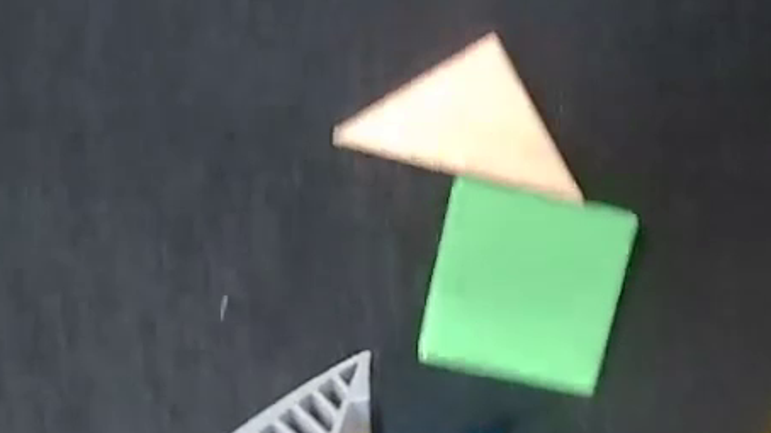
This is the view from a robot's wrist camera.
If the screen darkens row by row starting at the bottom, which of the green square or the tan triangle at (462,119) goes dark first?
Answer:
The green square.
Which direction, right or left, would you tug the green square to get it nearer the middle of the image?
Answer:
Left.
